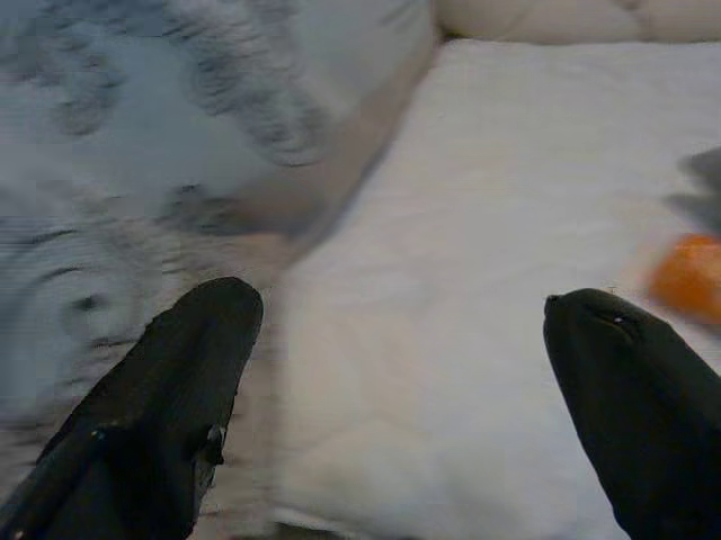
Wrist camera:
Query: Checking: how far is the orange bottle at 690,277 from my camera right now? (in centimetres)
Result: Roughly 33.5 centimetres.
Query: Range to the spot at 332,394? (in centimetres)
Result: Roughly 32.4 centimetres.
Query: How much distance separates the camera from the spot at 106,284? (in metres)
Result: Roughly 0.206 metres.
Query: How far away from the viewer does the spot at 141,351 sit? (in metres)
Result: Roughly 0.071 metres.
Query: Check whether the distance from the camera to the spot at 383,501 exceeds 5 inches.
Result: Yes.
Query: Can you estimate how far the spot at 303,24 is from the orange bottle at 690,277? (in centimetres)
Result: Roughly 37.7 centimetres.
